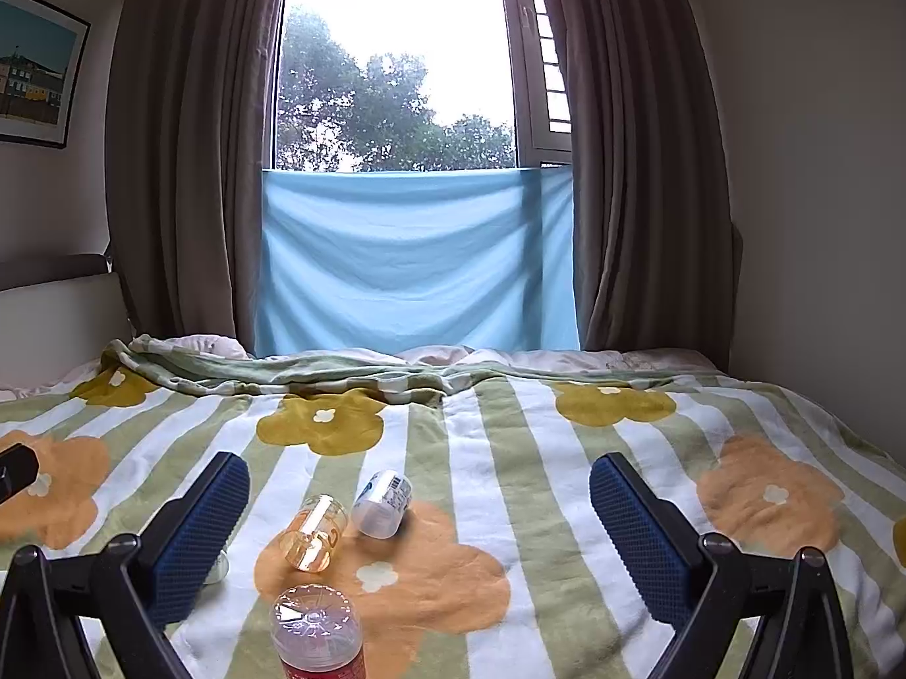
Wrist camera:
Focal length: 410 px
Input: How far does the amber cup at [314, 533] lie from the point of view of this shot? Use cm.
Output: 38.7
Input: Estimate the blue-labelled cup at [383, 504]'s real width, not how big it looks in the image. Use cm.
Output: 6.1
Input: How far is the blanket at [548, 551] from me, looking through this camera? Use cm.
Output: 40.2
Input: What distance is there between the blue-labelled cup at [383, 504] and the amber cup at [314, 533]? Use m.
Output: 0.091
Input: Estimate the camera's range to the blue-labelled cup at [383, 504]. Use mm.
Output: 444
